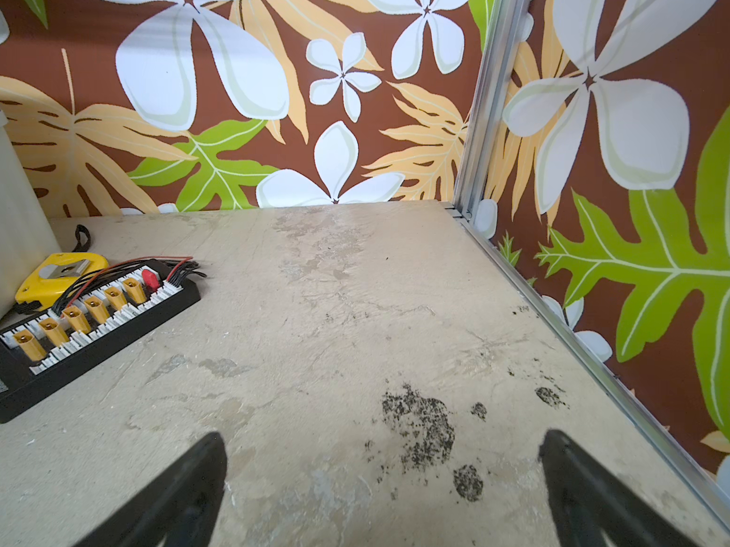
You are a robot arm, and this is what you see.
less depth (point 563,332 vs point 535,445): Point 535,445
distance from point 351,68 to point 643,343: 43 centimeters
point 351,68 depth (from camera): 41 centimeters
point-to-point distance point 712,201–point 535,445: 22 centimeters
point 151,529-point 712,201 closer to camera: Point 151,529
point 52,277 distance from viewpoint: 29 centimeters
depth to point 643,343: 28 centimeters
